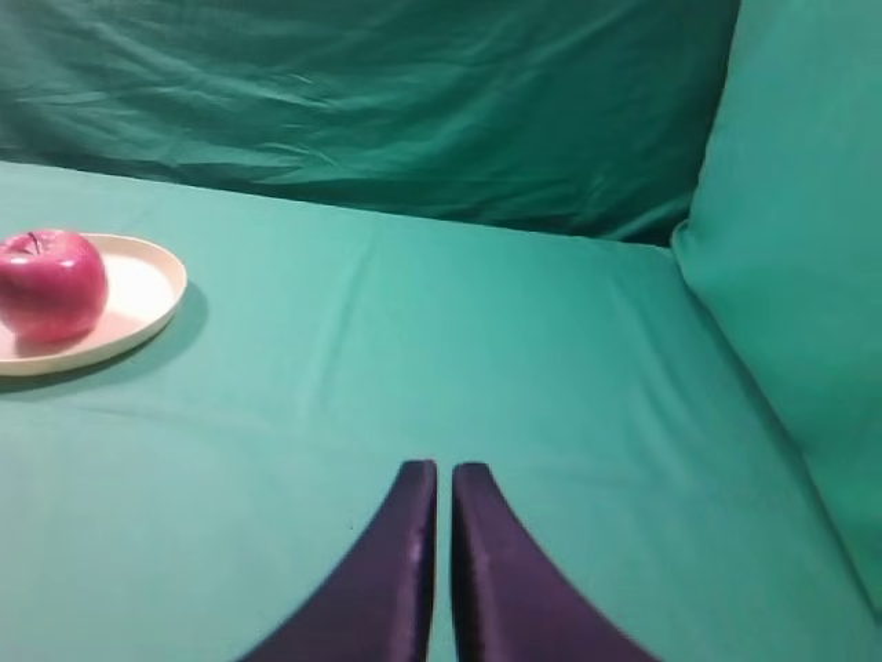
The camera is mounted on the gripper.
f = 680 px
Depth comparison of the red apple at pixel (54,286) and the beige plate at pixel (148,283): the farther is the beige plate.
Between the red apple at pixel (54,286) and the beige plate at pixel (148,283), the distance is 107 mm.
